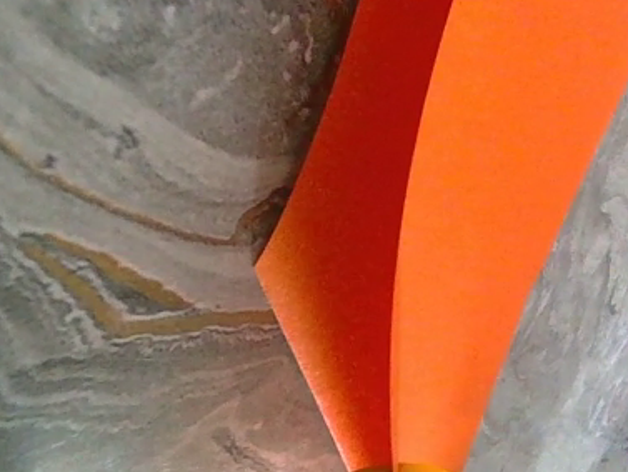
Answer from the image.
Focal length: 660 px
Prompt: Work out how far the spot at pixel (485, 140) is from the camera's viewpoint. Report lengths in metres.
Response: about 0.098 metres

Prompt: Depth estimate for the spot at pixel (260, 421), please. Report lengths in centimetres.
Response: about 9.6 centimetres

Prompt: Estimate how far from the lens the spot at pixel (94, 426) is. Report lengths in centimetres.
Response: about 7.1 centimetres

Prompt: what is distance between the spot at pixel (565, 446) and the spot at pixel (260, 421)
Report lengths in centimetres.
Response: about 31.2 centimetres

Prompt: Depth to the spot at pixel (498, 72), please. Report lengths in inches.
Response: about 3.6 inches

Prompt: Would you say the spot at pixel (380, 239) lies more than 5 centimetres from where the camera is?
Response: yes

